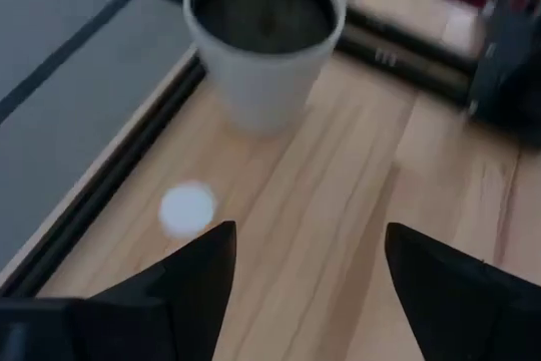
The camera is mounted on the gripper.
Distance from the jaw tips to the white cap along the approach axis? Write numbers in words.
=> Fifteen centimetres
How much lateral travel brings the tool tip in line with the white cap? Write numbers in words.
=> Left nine centimetres
